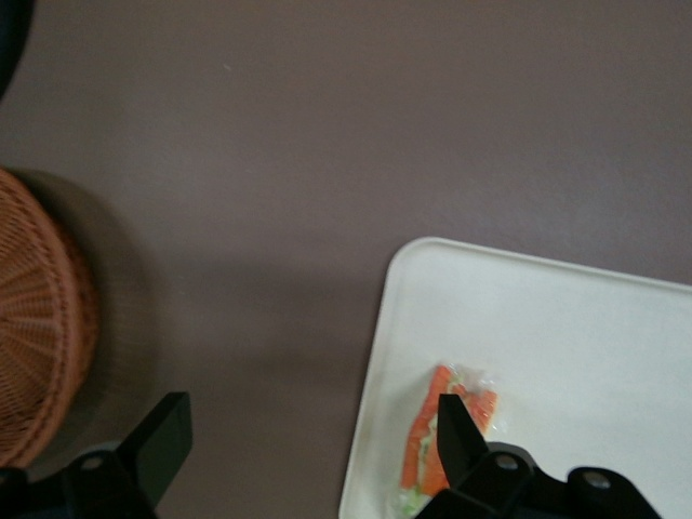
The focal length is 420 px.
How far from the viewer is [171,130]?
362mm

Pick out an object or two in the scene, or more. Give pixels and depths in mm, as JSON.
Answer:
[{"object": "basket", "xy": [38, 347], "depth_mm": 371}, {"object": "tray", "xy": [561, 335], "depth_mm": 316}]

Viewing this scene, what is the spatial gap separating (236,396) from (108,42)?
13.04 inches

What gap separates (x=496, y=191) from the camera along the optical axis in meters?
0.322

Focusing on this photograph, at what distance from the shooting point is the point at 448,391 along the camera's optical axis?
0.319 meters

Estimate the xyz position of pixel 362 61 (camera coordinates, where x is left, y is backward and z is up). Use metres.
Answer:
(-0.011, -0.334, 0.164)

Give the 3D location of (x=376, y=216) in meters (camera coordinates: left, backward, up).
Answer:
(-0.022, -0.338, 0.039)

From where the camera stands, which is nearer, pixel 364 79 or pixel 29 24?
pixel 364 79

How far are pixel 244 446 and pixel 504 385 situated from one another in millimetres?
225

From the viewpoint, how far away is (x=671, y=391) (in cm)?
30.6

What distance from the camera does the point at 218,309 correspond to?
362 mm

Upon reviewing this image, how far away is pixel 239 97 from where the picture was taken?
0.352 metres

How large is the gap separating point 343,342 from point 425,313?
7.2 cm

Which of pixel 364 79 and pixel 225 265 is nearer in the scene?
pixel 364 79

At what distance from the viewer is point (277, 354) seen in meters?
0.356

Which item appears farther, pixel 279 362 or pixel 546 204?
pixel 279 362

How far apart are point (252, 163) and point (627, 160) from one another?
29.0 cm

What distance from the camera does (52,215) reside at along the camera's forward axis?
382mm
